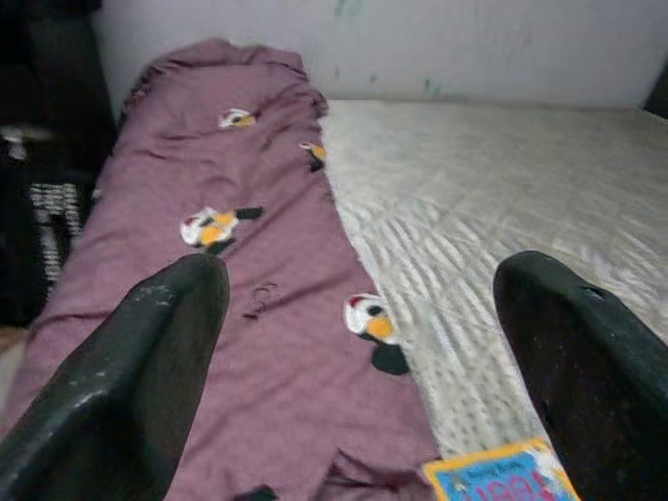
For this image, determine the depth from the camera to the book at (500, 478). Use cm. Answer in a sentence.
From where the picture was taken, the book at (500, 478) is about 40.5 cm away.

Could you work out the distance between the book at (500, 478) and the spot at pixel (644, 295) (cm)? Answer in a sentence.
The segment joining the book at (500, 478) and the spot at pixel (644, 295) has a length of 43.9 cm.

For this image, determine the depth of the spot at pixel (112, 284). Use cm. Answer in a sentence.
In this image, the depth of the spot at pixel (112, 284) is roughly 55.9 cm.

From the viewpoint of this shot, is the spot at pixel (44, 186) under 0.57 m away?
No.

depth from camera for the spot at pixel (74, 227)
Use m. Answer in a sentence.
From the lens, the spot at pixel (74, 227) is about 0.948 m away.

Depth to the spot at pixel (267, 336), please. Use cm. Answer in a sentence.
The camera sees the spot at pixel (267, 336) at a depth of 50.3 cm.

